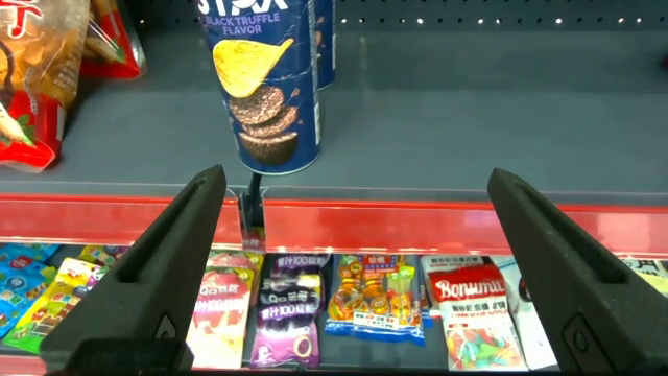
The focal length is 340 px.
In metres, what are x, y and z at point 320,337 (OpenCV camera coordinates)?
(-0.014, 0.242, 0.587)

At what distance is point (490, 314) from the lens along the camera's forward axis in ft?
1.931

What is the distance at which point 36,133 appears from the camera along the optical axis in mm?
273

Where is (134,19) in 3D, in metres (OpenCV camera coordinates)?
(-0.255, -0.231, 0.453)

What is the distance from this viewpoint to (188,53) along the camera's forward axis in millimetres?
403

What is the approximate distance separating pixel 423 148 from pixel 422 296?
41.7 centimetres

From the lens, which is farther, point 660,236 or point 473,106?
point 473,106

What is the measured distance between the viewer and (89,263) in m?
0.683

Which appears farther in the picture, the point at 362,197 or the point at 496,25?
the point at 496,25

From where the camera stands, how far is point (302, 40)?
0.657 feet

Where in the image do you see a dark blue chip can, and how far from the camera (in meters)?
[265, 89], 0.211 meters

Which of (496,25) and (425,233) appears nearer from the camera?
(425,233)

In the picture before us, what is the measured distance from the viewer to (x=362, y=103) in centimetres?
32.7

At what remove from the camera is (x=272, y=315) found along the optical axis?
0.607 metres

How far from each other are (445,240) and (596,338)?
0.180 meters

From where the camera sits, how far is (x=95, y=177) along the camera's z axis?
269mm

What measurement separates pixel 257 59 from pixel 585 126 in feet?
0.928

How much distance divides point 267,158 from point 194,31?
0.970 ft
